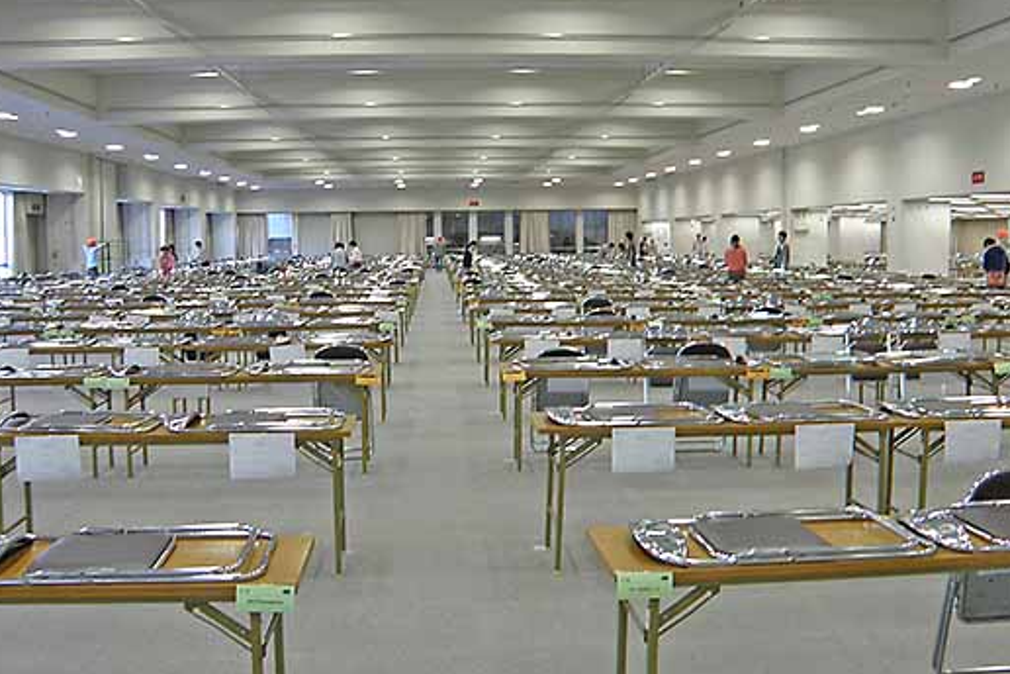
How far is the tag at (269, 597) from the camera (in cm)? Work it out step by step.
Edges: (235, 598), (295, 598)
Actual size ~ 15.9 cm
Size in pixels = 295 - 235 = 60 px
Focal length ~ 940 px
Distance = focal length * actual size / size in pixels = 940 * 15.9 / 60 = 249.1 cm
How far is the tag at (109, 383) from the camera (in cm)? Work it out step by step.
Edges: (82, 383), (129, 383)
Actual size ~ 32.0 cm
Size in pixels = 129 - 82 = 47 px
Distance = focal length * actual size / size in pixels = 940 * 32.0 / 47 = 640.0 cm
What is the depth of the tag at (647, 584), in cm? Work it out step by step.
Edges: (614, 586), (673, 584)
Actual size ~ 15.7 cm
Size in pixels = sqrt((673 - 614)**2 + (586 - 584)**2) = 59 px
Distance = focal length * actual size / size in pixels = 940 * 15.7 / 59 = 250.1 cm
